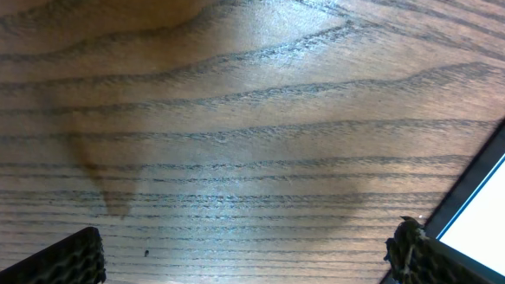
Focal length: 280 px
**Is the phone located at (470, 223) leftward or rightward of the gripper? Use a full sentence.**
To reach the phone located at (470, 223), the hand has to go right.

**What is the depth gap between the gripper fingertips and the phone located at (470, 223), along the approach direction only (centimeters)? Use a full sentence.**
Depth-wise, along the approach, the phone located at (470, 223) lies in front of the fingers by 2.6 cm.

